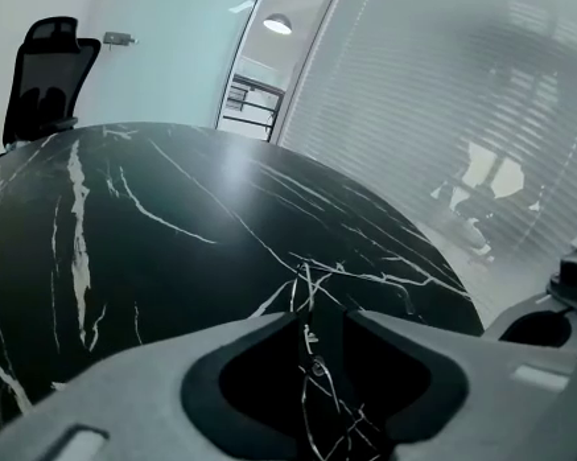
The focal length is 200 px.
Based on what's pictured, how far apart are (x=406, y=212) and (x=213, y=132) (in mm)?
583

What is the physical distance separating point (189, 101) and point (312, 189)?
156.5 cm

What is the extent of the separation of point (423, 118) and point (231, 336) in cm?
62.0

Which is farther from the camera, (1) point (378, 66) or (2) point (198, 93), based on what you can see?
(2) point (198, 93)

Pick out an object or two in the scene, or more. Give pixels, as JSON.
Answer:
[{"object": "black office chair", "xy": [40, 75]}, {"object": "black marble table", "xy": [101, 227]}]

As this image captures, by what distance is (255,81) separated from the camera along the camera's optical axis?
175.2cm

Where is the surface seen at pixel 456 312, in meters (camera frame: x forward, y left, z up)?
(0.183, -0.199, -0.106)

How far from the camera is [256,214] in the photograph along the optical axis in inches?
9.44

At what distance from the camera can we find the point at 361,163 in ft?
1.928

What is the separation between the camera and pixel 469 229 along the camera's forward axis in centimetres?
37.4

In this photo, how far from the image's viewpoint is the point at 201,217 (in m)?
0.205

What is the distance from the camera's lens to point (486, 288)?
350 mm

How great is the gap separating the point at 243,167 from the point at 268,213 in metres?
0.153

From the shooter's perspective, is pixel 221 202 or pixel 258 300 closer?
pixel 258 300

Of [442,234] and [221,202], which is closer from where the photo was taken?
[221,202]

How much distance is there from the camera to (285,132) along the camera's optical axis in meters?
0.843

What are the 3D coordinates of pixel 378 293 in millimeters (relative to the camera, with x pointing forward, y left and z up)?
(183, -88, -65)

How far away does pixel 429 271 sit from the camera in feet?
0.801
